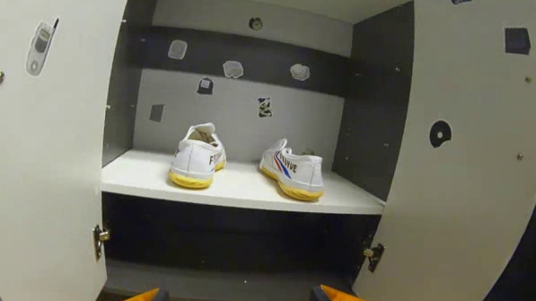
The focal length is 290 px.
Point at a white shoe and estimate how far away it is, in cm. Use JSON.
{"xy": [198, 158], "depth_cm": 42.0}
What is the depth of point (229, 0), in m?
0.590
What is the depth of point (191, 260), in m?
0.513
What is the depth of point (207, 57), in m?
0.619
